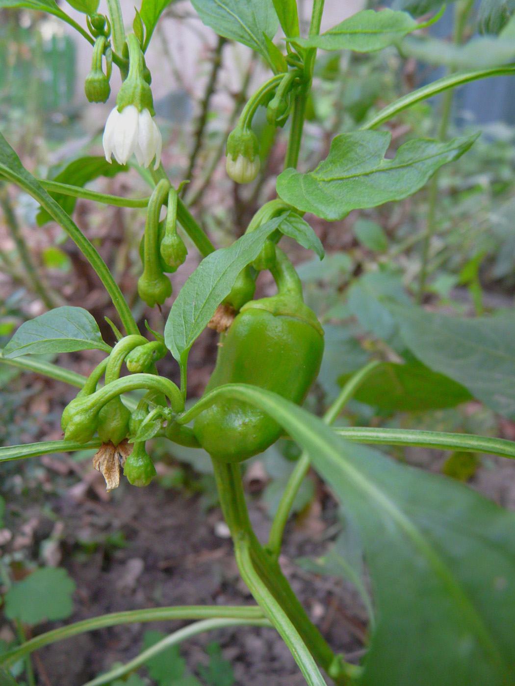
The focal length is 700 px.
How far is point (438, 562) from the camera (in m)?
0.11
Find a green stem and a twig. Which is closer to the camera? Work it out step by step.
Green stem: at (305, 462), depth ~ 22.1 cm
Twig: at (204, 107), depth ~ 38.6 cm
Compare the depths: 22.1 < 38.6
Closer to the camera: green stem
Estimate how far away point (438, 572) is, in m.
0.11
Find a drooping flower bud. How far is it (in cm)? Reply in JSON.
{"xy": [132, 116], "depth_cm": 16.1}
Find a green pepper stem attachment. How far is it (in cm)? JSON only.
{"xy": [152, 261], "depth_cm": 16.7}
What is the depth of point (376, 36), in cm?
14.8
